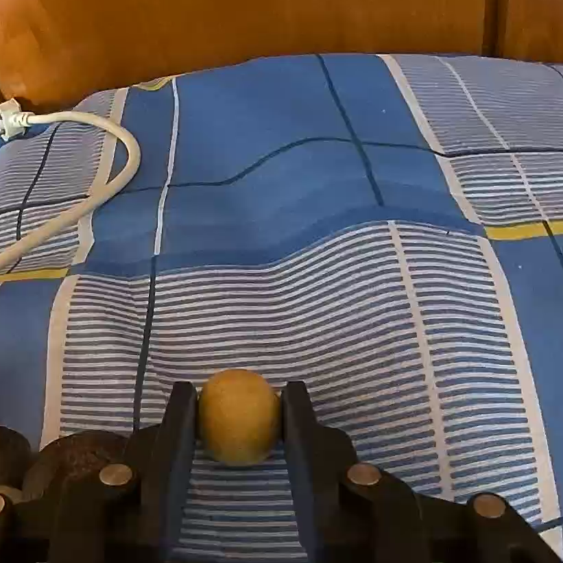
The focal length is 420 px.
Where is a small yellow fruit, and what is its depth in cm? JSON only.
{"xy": [237, 404], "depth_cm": 10.7}
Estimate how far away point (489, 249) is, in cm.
13.7
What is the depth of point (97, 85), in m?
0.27
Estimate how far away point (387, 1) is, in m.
0.22
